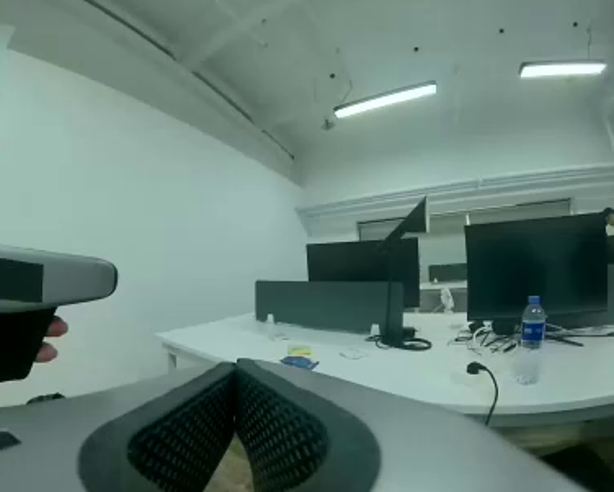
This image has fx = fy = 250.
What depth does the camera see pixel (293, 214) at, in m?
approx. 4.19 m
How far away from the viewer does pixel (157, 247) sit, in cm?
approx. 175 cm
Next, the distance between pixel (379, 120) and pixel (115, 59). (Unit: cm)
approx. 381 cm
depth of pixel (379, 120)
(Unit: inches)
approx. 154 in
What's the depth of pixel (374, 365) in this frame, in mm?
approx. 814 mm
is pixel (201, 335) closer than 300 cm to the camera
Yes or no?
yes
